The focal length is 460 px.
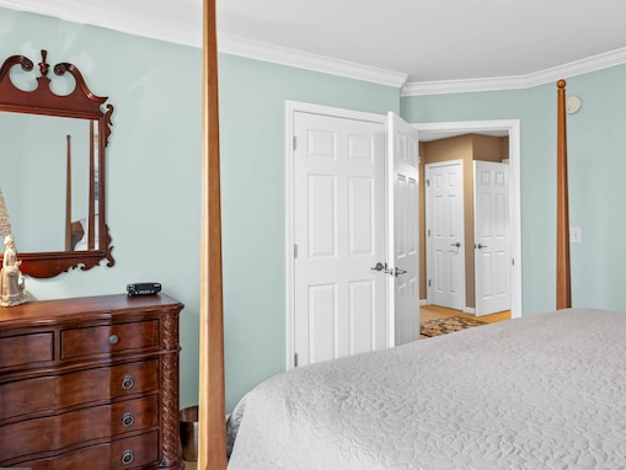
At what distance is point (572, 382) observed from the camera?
3.93ft

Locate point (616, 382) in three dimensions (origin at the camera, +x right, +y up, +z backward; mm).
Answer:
(810, -392, -1185)

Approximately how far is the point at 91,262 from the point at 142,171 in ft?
1.84

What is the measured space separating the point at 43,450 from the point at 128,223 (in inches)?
45.3

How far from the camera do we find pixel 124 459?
2111 millimetres

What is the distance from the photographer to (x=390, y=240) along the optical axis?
299 cm

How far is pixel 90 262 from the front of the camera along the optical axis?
97.7 inches

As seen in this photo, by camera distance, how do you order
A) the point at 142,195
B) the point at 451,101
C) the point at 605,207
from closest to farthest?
the point at 142,195
the point at 605,207
the point at 451,101

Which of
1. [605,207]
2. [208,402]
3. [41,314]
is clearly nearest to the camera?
[208,402]

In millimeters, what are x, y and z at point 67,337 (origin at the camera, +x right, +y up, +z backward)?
(-1021, -428, -1987)

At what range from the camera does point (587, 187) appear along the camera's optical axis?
3.24 meters

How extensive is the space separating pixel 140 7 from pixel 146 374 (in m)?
1.87

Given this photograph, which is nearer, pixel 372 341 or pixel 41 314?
pixel 41 314

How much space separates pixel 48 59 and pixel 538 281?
355 cm

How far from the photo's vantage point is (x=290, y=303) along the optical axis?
3.06 metres

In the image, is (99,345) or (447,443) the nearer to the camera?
(447,443)

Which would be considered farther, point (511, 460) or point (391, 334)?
point (391, 334)

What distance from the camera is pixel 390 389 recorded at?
3.91 ft

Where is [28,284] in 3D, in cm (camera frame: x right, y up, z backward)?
(-139, -24, -235)

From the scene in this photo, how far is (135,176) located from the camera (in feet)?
8.62

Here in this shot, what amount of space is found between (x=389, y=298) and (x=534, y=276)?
1.33 m

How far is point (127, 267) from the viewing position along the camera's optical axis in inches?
102

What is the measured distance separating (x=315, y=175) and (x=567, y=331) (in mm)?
1874
